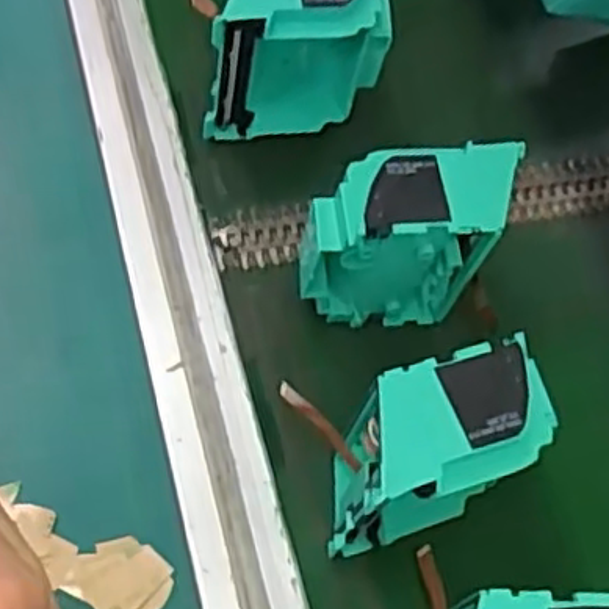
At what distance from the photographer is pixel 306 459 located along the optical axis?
35.1cm

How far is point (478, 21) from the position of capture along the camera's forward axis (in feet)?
1.632

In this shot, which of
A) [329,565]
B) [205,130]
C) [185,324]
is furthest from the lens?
[205,130]

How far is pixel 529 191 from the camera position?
43.9cm

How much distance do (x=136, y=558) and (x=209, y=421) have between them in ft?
0.198

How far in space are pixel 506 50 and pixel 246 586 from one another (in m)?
0.307

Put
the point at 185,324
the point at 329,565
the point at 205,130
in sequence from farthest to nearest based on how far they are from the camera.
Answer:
the point at 205,130
the point at 185,324
the point at 329,565

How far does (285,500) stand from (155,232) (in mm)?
130

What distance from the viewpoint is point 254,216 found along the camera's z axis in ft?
1.334

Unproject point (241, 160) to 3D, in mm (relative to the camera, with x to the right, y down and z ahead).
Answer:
(-30, -67, 427)

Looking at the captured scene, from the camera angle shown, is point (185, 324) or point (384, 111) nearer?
point (185, 324)

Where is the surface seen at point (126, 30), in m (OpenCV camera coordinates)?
(-0.089, -0.135, 0.449)

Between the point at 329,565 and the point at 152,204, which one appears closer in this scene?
the point at 329,565

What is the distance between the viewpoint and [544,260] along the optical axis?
0.417 metres

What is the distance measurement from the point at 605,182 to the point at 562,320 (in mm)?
83

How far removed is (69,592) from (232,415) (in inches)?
3.64

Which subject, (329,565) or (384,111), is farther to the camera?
(384,111)

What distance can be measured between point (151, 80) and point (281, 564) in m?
0.238

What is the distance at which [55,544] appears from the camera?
321mm

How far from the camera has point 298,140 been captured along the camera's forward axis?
0.433 m

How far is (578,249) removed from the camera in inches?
16.90

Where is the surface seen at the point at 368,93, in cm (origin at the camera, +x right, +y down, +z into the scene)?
(2.9, -9.9, 44.0)

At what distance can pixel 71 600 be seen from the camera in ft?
1.027
